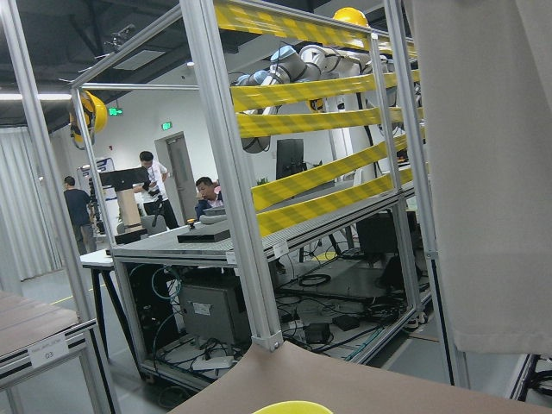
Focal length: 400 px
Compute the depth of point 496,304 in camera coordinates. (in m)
About 0.936 m.

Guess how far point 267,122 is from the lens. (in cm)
Maybe 157.8 cm.

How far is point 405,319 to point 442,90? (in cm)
I'd say 171.1 cm.

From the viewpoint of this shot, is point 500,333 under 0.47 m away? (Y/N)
N.

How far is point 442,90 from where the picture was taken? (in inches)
Point 442,90 sits about 35.8 in away.

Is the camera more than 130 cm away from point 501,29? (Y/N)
N.

